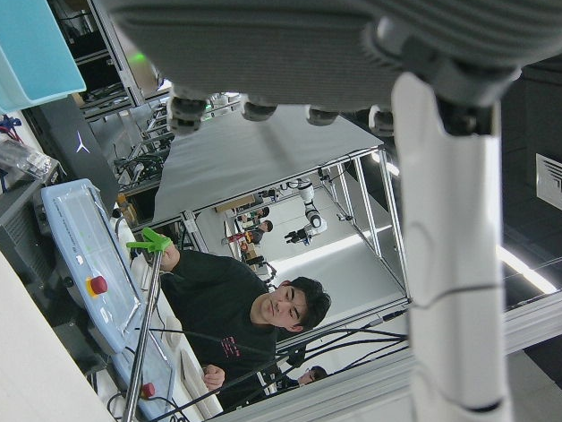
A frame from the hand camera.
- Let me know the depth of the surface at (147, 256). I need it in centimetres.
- 111.6 centimetres.
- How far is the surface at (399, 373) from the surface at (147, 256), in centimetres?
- 73.2 centimetres.
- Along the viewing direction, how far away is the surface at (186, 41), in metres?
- 0.079 metres.
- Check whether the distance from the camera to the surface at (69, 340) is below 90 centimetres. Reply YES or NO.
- YES.
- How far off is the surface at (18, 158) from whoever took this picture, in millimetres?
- 647 millimetres.
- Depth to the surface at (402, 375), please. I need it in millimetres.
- 639 millimetres.
